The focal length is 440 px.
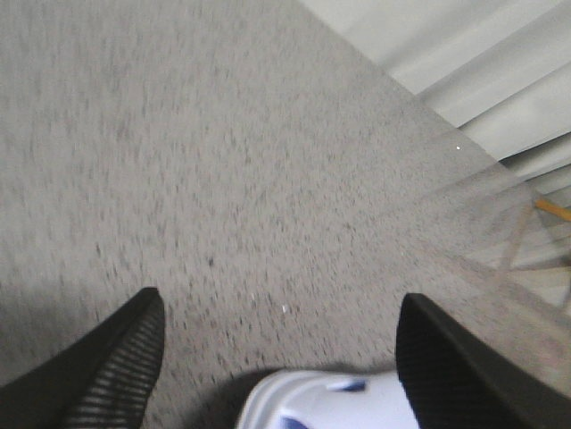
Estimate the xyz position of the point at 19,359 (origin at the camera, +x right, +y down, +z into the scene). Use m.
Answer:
(-0.099, 0.060, 0.164)

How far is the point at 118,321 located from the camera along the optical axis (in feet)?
0.299

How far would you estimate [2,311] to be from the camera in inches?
6.54

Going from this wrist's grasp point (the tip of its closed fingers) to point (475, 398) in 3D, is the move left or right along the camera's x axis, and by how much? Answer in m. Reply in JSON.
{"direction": "right", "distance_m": 0.033}

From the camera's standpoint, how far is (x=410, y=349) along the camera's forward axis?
10.6cm

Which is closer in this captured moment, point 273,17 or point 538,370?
point 273,17

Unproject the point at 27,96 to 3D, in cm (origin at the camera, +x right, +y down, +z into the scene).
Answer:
(-11.9, -4.6, 20.5)

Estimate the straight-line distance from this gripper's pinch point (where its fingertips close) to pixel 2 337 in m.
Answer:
0.116

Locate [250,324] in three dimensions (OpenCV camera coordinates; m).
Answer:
(-0.020, 0.072, 0.247)

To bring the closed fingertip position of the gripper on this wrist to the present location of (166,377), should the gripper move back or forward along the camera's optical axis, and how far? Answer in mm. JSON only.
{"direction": "forward", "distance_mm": 85}

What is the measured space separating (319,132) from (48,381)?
1.091ft

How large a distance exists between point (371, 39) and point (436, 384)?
19.96 inches

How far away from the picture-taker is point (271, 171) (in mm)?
315

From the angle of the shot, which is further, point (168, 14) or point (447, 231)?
point (447, 231)

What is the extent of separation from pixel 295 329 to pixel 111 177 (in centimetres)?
14.0

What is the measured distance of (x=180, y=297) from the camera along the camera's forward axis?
0.222 metres

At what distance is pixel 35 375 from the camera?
2.84 inches

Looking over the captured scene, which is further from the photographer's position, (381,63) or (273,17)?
(381,63)

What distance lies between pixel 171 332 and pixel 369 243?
20.5 centimetres

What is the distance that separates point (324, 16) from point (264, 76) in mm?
166

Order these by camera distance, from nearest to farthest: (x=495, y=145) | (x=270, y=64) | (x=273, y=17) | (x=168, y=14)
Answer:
(x=168, y=14) < (x=270, y=64) < (x=273, y=17) < (x=495, y=145)

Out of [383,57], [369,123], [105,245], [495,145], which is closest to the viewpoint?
[105,245]

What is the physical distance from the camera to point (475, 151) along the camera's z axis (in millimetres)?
717

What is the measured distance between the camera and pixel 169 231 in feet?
0.763

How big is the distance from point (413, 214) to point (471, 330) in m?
0.129

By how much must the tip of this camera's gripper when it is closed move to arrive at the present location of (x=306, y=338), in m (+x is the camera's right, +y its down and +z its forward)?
(0.013, 0.055, 0.159)

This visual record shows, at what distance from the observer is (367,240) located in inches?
14.64
